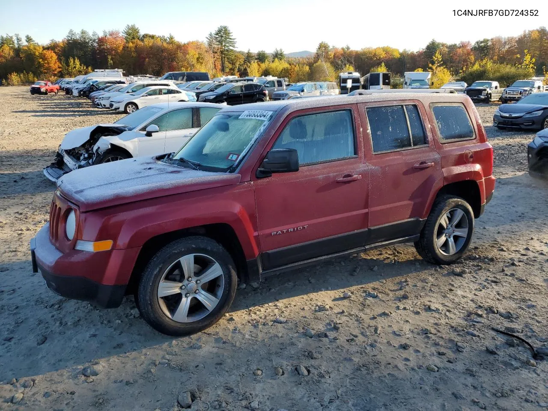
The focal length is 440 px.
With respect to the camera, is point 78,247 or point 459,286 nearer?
point 78,247

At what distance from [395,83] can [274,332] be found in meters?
49.3

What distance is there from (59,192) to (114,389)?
1.75 metres

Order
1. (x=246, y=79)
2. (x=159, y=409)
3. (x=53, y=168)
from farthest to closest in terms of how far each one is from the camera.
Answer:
(x=246, y=79) → (x=53, y=168) → (x=159, y=409)

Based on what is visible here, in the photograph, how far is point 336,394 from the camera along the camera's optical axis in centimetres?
289

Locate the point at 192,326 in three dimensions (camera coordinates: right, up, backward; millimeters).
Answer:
(-664, -986, -3561)

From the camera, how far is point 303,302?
415cm

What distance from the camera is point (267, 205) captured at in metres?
3.70

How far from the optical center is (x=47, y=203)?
7.56 m

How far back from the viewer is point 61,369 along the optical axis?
321 centimetres

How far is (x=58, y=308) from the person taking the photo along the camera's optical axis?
13.3ft

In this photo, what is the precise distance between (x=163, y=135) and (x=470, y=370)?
24.0ft

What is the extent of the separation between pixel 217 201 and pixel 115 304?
1106 mm

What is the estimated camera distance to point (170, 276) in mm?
3484

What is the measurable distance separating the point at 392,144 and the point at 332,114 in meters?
0.74

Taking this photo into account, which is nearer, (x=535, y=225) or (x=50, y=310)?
(x=50, y=310)

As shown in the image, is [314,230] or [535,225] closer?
[314,230]

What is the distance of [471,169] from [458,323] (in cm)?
182

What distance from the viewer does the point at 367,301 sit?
416 cm

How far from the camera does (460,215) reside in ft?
15.9

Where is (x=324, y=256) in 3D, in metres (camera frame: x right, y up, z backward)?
(0.48, -0.48, -4.11)

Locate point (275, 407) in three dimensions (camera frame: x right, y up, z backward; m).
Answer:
(0.01, -1.29, -2.77)

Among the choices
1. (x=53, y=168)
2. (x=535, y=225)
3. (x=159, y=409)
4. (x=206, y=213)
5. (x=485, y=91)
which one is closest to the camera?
(x=159, y=409)
